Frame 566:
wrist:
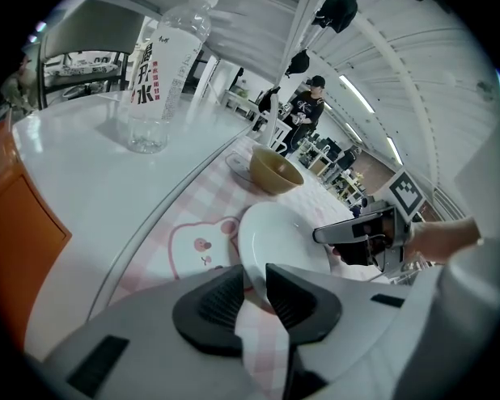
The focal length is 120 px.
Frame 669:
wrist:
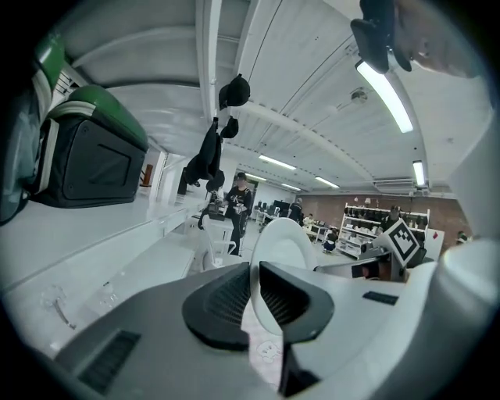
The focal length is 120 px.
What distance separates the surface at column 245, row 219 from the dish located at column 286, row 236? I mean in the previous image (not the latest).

Straight line: 2.7 inches.

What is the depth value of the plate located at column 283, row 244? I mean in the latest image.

Maybe 5.7 inches.

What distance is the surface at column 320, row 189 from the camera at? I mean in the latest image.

Close to 187.2 inches.

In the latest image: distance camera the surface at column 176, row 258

Estimated at 27.8 inches.

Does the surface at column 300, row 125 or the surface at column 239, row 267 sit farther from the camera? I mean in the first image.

The surface at column 300, row 125 sits farther back.

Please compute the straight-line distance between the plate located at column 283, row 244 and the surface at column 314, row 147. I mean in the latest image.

~131.6 inches

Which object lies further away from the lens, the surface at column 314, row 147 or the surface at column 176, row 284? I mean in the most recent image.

The surface at column 314, row 147 is further away.

